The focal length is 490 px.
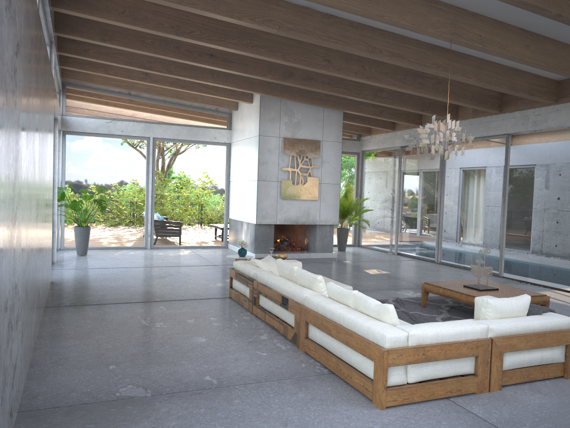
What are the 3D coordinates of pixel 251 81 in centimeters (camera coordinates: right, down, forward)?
(-66, -265, 987)

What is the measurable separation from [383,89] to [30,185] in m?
7.37

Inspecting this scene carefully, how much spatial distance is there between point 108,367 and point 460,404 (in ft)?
9.03

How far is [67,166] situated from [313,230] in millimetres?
5798

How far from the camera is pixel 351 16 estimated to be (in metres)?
6.59

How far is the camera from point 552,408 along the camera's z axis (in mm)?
3547

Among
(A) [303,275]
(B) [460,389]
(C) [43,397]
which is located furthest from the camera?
(A) [303,275]

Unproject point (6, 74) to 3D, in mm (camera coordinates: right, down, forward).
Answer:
(-1387, -692, 2458)

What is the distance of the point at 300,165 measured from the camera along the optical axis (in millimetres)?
11011

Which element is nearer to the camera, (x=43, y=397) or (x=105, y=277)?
(x=43, y=397)

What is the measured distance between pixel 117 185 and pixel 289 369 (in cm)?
867

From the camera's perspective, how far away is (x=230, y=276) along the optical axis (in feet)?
22.4

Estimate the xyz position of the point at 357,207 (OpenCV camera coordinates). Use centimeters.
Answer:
(190, -18, 1302)

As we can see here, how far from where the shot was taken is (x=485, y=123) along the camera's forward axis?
385 inches

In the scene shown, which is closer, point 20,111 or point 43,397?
point 20,111

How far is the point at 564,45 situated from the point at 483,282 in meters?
3.36

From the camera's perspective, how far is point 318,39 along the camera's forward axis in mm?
6523

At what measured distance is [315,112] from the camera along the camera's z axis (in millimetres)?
11128

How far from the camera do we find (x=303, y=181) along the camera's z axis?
36.3ft

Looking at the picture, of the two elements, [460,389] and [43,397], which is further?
[460,389]

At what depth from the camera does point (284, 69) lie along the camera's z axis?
29.1 feet

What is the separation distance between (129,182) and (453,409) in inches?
386

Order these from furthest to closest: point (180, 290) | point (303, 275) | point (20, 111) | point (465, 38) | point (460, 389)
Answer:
point (180, 290) → point (465, 38) → point (303, 275) → point (460, 389) → point (20, 111)
